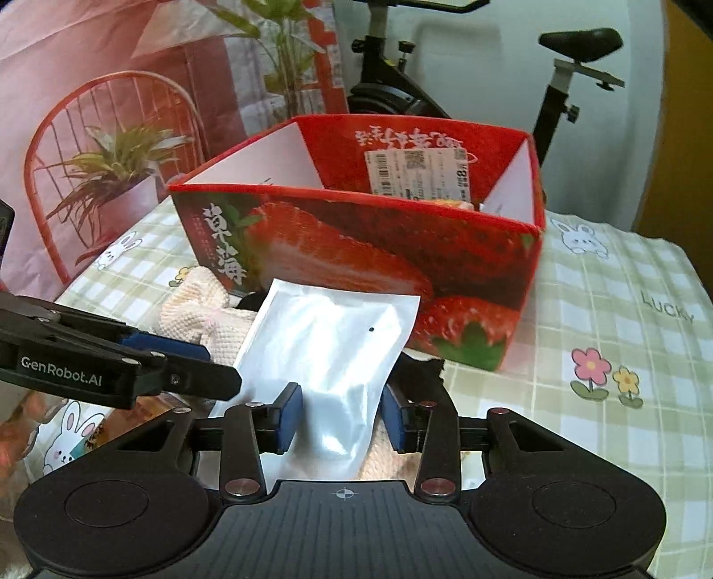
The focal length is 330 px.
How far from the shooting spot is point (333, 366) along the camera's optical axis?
151 millimetres

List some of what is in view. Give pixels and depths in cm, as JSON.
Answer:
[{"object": "silver pouch", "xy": [329, 356], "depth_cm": 15.6}, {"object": "strawberry box", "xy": [356, 250], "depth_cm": 21.5}]

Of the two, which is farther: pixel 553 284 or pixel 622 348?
pixel 553 284

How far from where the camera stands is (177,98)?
1.737ft

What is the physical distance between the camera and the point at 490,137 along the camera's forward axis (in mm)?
304

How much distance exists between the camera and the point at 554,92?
595 millimetres

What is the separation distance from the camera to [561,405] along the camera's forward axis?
20.4cm

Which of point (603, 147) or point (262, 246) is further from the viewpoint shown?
point (603, 147)

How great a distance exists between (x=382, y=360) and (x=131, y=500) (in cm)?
11.6

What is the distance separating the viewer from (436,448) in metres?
0.070

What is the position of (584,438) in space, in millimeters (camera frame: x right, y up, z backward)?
(175, -91, -180)

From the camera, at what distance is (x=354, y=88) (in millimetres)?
939

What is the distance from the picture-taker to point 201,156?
64.9cm

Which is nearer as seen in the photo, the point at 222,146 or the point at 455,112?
the point at 222,146

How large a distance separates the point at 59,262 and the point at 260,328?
58.8cm

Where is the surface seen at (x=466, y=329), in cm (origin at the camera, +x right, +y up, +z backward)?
(8.6, -1.2, -21.8)

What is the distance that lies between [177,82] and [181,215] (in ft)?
1.603

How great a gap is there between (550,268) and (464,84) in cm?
104.2
